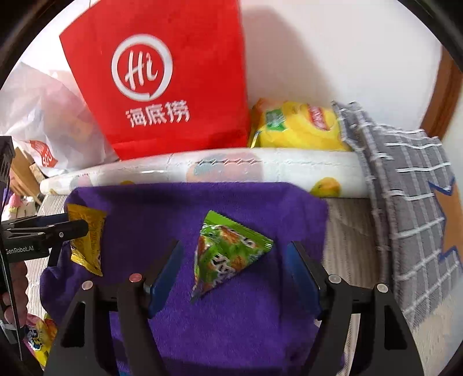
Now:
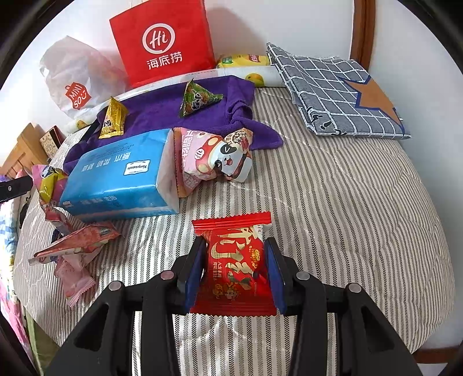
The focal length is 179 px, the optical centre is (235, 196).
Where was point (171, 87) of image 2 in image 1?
[170, 188]
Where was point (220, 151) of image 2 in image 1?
out of view
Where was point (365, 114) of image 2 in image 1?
[443, 273]
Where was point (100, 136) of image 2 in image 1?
[74, 257]
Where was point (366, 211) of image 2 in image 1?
out of view
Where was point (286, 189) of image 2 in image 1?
out of view
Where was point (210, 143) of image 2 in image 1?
out of view
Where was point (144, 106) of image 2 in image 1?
[128, 209]
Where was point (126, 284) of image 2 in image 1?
out of view
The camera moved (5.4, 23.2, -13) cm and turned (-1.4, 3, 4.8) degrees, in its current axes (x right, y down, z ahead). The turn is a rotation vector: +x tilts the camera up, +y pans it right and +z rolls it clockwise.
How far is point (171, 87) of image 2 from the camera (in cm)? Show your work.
Same point in image 1: (170, 188)
Lens distortion: too large to triangulate
Estimated depth ≈ 32.0 cm
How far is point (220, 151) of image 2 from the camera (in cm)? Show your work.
Same point in image 1: out of view, so can't triangulate
Estimated depth ≈ 15.8 cm
